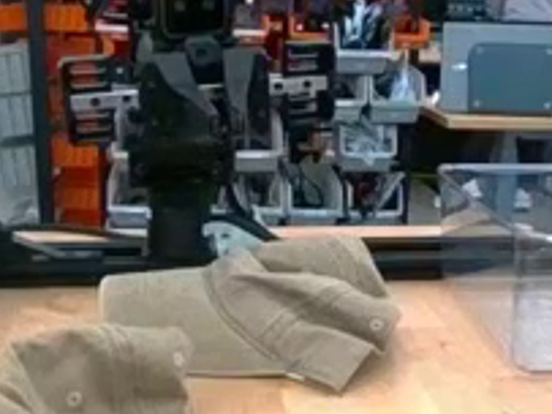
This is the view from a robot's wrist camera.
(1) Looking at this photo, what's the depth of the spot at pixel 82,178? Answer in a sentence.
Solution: Along the camera's viewing axis, the spot at pixel 82,178 is 2.89 m out.
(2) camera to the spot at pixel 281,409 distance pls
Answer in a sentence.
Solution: From the lens, the spot at pixel 281,409 is about 0.54 m away.
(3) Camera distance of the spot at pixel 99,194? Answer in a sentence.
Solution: Relative to the camera, the spot at pixel 99,194 sits at a depth of 2.89 m.
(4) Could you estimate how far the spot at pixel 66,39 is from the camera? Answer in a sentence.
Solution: The estimated depth of the spot at pixel 66,39 from the camera is 2.76 m.
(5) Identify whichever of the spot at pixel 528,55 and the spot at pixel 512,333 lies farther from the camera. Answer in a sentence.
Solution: From the camera's viewpoint, the farther of the spot at pixel 528,55 and the spot at pixel 512,333 is the spot at pixel 528,55.
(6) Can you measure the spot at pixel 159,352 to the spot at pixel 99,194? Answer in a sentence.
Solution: Measured point to point, the spot at pixel 159,352 and the spot at pixel 99,194 are 2.45 m apart.
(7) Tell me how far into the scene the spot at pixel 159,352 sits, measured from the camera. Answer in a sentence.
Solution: The distance between the lens and the spot at pixel 159,352 is 0.50 m.
